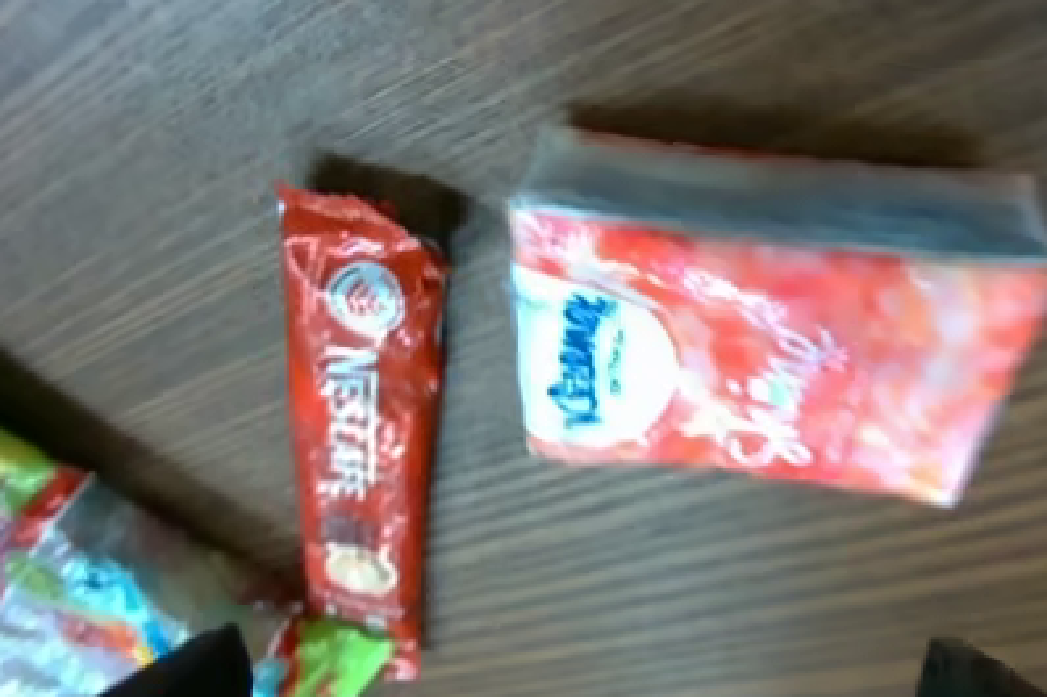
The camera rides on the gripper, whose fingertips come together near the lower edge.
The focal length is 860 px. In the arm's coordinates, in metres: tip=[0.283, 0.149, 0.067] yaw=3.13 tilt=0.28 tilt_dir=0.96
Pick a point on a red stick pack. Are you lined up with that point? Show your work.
Red stick pack: pixel (364, 272)
Where the gripper would land: (634, 386)
Offset right in the image ≈ -0.051 m
Offset up in the image ≈ 0.004 m
Image right, in the arm's axes = (cos(yaw), sin(yaw)) = (cos(3.13), sin(3.13)) = (-1.000, 0.012)
Image up, in the arm's axes = (-sin(yaw), cos(yaw)) = (-0.012, -1.000)
Move = offset right × image right + offset up × image up = -0.051 × (-1.000, 0.012) + 0.004 × (-0.012, -1.000) = (0.051, -0.005) m
Target = tip + move = (0.283, 0.149) + (0.051, -0.005) = (0.334, 0.144) m
Length of the move = √(0.051² + (-0.005)²) = 0.051 m
Lined up (within 0.02 m)? 0.051 ≥ 0.02, so no
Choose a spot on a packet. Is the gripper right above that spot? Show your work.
Packet: pixel (779, 309)
Where the gripper would land: (634, 386)
Offset right in the image ≈ 0.020 m
Offset up in the image ≈ 0.017 m
Image right, in the arm's axes = (cos(yaw), sin(yaw)) = (cos(3.13), sin(3.13)) = (-1.000, 0.012)
Image up, in the arm's axes = (-sin(yaw), cos(yaw)) = (-0.012, -1.000)
Move = offset right × image right + offset up × image up = 0.020 × (-1.000, 0.012) + 0.017 × (-0.012, -1.000) = (-0.020, -0.017) m
Target = tip + move = (0.283, 0.149) + (-0.020, -0.017) = (0.263, 0.132) m
Length of the move = √((-0.020)² + (-0.017)²) = 0.026 m
Lined up (within 0.02 m)? 0.026 ≥ 0.02, so no
